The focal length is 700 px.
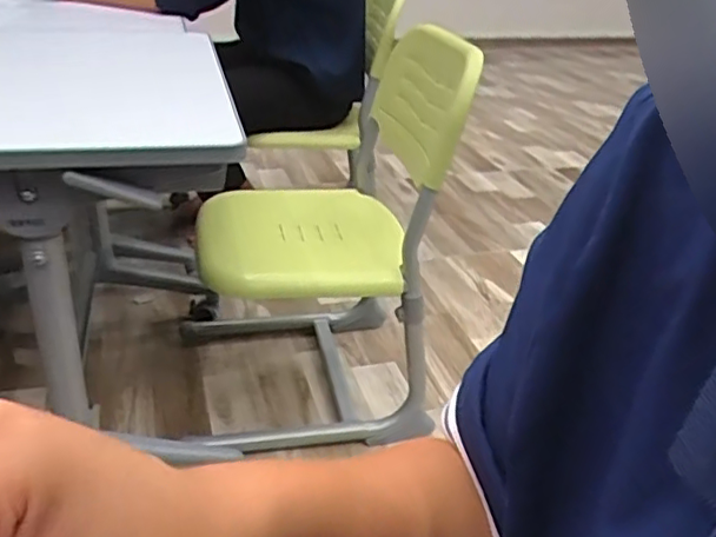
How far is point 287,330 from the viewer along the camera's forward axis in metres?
1.484

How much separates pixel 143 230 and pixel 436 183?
3.510 ft

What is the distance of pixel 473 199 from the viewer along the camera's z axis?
6.274ft

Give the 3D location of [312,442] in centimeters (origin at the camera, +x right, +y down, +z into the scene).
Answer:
(-7.9, 30.4, 121.7)

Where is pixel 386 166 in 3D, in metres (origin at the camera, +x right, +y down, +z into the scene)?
(0.086, -0.304, 2.075)

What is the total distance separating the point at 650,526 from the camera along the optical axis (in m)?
0.209

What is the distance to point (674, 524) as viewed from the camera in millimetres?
205

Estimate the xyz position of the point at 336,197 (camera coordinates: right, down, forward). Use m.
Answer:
(-0.040, -0.131, 1.278)

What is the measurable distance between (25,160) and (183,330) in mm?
769

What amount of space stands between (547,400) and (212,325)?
1.286 metres

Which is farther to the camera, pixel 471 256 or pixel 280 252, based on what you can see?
pixel 471 256

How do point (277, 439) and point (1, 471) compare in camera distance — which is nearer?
point (1, 471)

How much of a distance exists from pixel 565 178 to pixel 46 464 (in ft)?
7.203

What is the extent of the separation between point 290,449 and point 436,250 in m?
0.697

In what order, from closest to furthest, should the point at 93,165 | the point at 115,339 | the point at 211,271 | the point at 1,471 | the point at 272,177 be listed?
the point at 1,471
the point at 93,165
the point at 211,271
the point at 115,339
the point at 272,177

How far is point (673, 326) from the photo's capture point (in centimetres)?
21.6

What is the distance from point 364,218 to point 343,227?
0.043m

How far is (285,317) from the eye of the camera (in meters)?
1.498

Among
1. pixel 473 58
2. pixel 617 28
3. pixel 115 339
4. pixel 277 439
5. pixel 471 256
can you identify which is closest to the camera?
pixel 473 58

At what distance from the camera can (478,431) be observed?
31.3 cm

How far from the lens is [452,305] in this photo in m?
1.593

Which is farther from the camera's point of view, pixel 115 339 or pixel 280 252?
pixel 115 339

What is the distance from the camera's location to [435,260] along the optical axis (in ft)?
5.575
